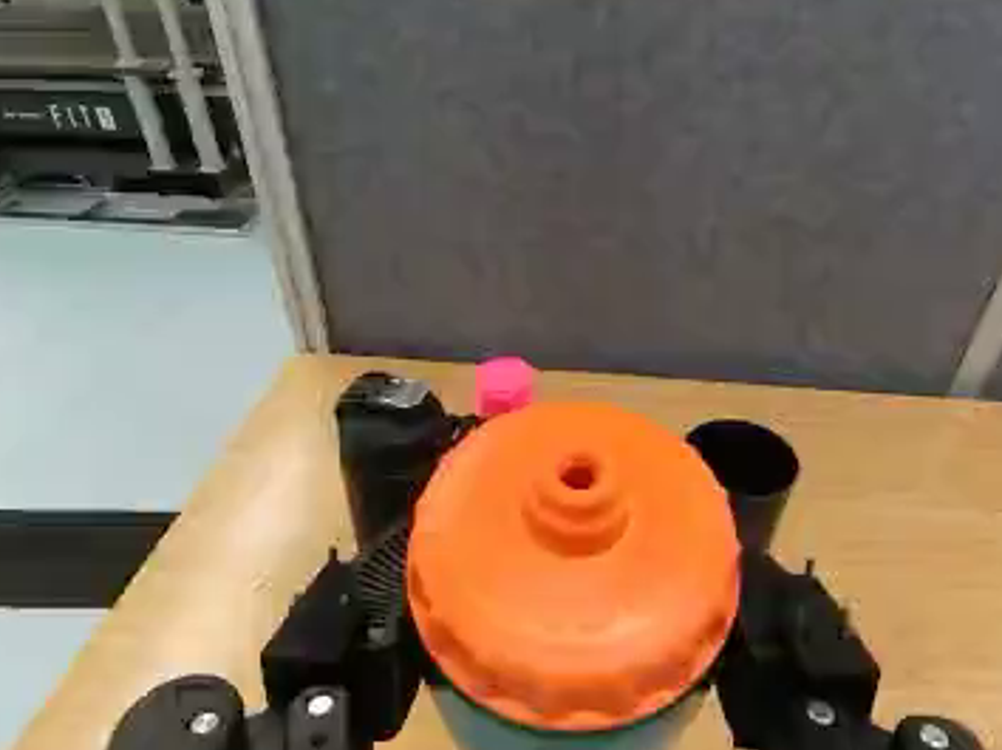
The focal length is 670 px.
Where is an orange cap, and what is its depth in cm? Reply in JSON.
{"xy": [573, 573], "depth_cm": 12.2}
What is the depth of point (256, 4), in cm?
64.7
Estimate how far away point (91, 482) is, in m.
1.621
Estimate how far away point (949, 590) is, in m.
0.627
